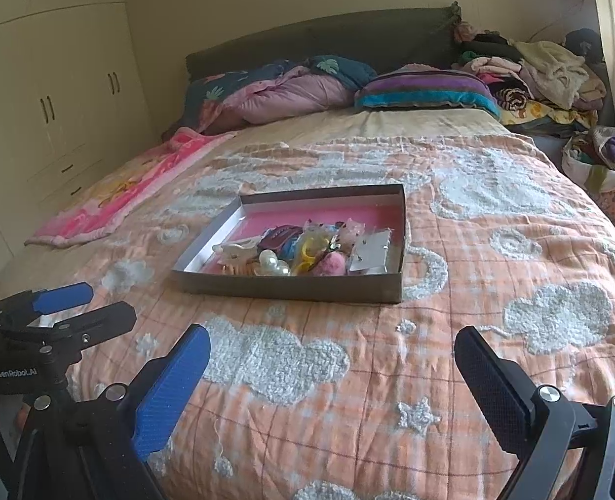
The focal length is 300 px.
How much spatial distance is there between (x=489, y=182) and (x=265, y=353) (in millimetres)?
495

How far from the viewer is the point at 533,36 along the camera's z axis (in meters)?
1.28

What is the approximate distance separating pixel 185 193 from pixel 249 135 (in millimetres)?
617

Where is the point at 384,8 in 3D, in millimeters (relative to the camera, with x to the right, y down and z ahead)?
(518, -1757, 1626)

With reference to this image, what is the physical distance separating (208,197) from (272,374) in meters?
0.52

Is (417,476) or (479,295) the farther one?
(479,295)

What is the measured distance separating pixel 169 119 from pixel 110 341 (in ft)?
9.40

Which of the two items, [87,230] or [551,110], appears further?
[551,110]

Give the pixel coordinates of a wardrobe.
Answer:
(39, 84)

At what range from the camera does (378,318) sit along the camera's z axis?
300 millimetres

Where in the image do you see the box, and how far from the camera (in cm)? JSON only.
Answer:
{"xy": [286, 288], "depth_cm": 33.6}

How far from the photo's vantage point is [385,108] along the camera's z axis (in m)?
1.20

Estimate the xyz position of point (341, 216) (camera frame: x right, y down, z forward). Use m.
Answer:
(0.054, -0.054, 0.480)

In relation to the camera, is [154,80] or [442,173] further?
[154,80]

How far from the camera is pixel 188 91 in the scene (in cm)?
144.4

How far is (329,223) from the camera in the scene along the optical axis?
473mm

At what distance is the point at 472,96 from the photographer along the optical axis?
1.01 m

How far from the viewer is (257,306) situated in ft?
1.16

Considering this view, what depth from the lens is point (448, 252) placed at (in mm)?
351
